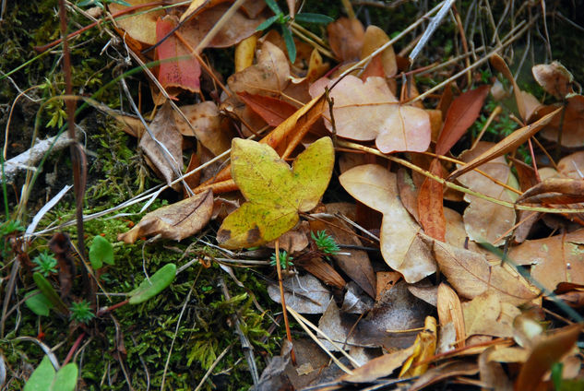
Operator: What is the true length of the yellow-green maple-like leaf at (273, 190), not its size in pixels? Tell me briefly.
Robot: It measures roughly 0.05 meters.
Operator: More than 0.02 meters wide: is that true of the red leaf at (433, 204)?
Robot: No.
